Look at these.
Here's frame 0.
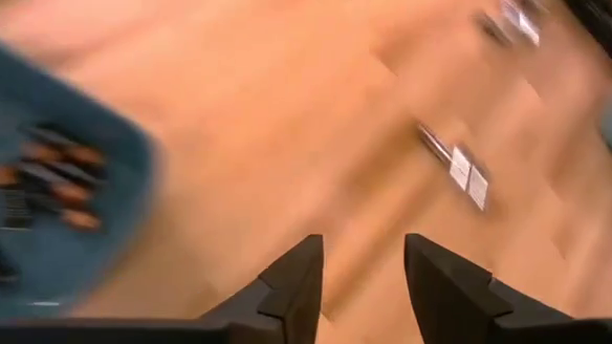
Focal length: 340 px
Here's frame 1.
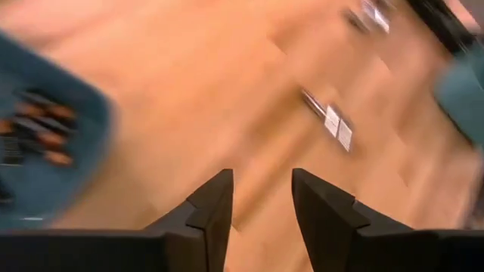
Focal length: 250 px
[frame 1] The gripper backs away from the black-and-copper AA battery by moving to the right.
